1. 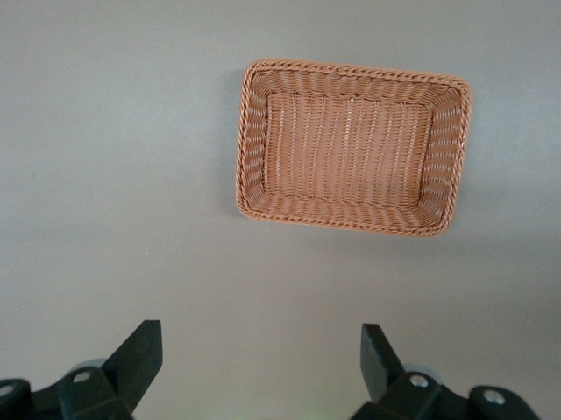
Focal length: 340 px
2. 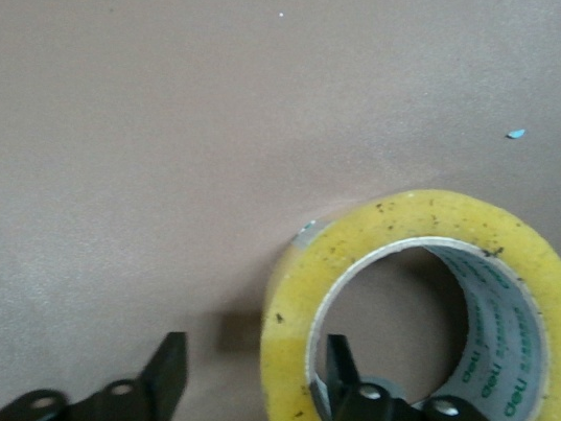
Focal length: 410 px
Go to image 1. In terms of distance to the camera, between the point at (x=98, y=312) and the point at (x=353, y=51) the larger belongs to the point at (x=98, y=312).
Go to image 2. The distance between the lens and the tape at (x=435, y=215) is 5.0 in.
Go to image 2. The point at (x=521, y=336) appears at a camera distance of 5.6 in.
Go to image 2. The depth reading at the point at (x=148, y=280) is 6.8 in.
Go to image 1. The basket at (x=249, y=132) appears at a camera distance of 21.0 in.
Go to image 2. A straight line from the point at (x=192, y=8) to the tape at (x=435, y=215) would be 5.3 in long.
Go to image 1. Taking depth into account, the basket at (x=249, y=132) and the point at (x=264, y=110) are 2.3 in apart.
